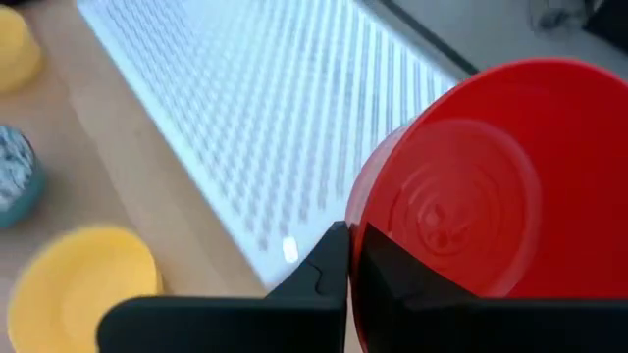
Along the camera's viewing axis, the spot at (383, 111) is 25.5 cm out.
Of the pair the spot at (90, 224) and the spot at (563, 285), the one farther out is the spot at (90, 224).
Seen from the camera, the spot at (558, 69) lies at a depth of 11.0 cm.
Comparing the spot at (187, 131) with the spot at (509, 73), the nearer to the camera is the spot at (509, 73).
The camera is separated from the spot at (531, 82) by 11.7 cm.
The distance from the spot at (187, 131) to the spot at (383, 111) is 15.3 cm.
